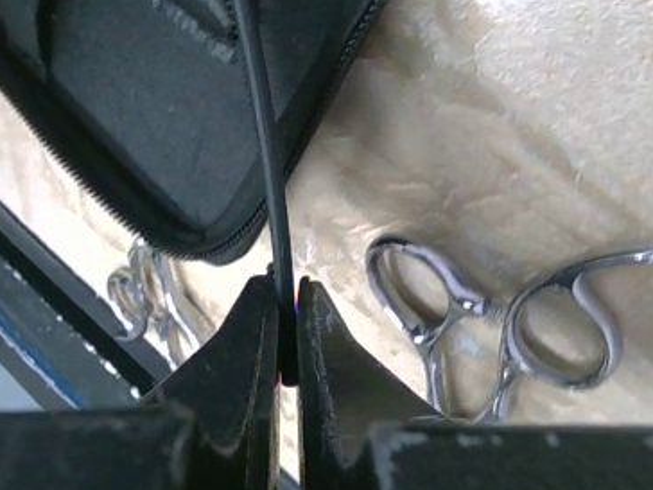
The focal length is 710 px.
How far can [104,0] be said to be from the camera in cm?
15.8

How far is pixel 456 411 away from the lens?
18.2cm

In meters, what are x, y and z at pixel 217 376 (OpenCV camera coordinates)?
(-0.014, 0.017, 0.091)

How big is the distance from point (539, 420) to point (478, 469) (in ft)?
0.46

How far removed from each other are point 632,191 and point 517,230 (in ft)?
0.08

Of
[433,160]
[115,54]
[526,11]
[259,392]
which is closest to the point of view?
[259,392]

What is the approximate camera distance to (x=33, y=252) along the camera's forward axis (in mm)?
325

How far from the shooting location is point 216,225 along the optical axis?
0.17m

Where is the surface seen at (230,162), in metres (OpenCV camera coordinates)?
(-0.022, -0.019, 0.160)

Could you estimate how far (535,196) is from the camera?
133mm

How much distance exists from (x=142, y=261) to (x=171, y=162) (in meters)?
0.08

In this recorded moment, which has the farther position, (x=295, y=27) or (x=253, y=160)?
(x=253, y=160)

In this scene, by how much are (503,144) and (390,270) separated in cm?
4.8

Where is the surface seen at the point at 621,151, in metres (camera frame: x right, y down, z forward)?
(0.049, -0.015, 0.118)

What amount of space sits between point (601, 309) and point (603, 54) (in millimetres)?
50

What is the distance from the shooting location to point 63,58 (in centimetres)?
17.8

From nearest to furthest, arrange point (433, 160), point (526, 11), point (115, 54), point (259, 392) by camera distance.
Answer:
1. point (259, 392)
2. point (526, 11)
3. point (433, 160)
4. point (115, 54)

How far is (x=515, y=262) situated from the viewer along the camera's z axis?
0.14m

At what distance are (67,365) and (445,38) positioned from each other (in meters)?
0.28

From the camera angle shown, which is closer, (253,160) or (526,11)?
(526,11)

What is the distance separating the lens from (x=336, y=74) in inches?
4.72

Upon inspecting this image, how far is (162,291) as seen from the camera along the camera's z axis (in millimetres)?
250
